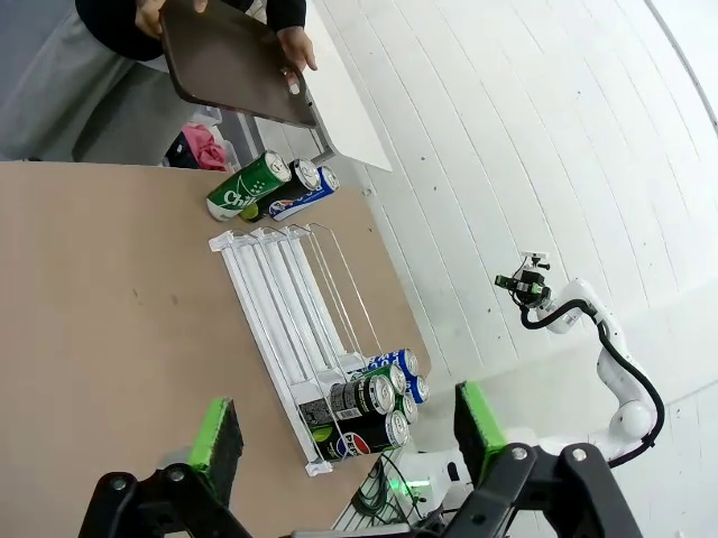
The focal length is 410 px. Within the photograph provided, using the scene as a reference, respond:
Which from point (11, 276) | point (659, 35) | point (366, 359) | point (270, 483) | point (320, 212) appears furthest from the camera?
point (659, 35)

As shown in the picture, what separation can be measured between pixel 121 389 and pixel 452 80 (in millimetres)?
2107

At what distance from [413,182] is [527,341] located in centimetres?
103.5

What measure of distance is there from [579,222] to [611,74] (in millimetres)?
850

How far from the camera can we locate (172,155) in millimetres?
1514

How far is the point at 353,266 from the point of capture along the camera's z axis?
0.96 meters

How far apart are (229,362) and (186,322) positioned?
0.08 metres

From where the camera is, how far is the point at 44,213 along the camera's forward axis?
1.092ft

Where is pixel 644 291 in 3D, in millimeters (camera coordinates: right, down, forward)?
(1515, 95, 1762)

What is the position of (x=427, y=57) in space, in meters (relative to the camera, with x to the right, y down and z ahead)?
(0.388, -1.173, 1.969)

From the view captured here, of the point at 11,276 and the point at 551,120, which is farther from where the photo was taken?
the point at 551,120

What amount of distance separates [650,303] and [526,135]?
1.11 metres

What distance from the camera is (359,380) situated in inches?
21.55

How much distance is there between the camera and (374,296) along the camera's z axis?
3.286ft

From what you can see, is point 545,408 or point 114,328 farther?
point 545,408

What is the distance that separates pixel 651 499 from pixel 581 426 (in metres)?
0.89

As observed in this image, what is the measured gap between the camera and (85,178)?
393 mm

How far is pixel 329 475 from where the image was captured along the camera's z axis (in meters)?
0.59

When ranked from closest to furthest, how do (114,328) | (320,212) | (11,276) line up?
(11,276) < (114,328) < (320,212)

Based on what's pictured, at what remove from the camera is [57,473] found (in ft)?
0.84

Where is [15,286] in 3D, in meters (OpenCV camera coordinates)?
(-0.320, 0.012, 0.284)

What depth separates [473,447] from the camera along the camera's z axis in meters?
0.11

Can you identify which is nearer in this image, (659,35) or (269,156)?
(269,156)
